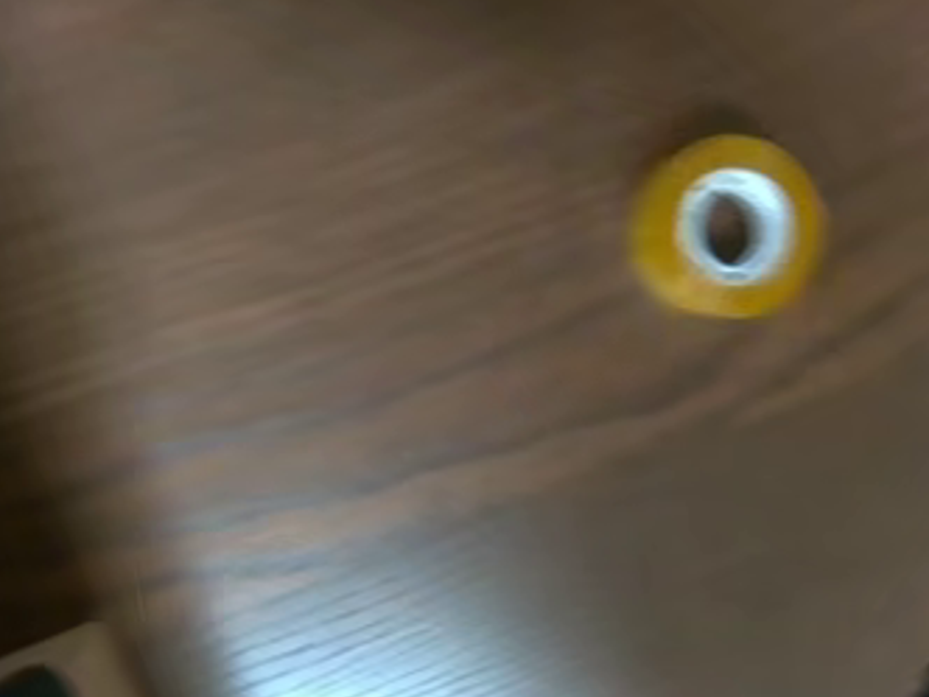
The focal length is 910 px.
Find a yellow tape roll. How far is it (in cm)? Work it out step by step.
Position in the image: (720, 281)
Opposite edges: (633, 226), (824, 226)
Size in pixels = 824 - 633 = 191 px
True size: about 6.0 cm
Depth = focal length * true size / size in pixels = 910 * 6.0 / 191 = 28.6 cm
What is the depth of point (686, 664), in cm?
31.2
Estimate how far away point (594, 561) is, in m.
0.30
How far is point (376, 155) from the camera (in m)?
0.28
